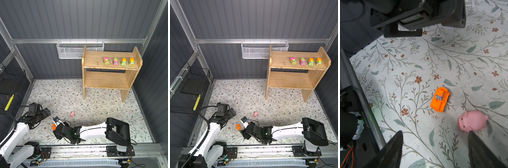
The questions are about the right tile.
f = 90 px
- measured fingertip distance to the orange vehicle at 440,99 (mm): 87
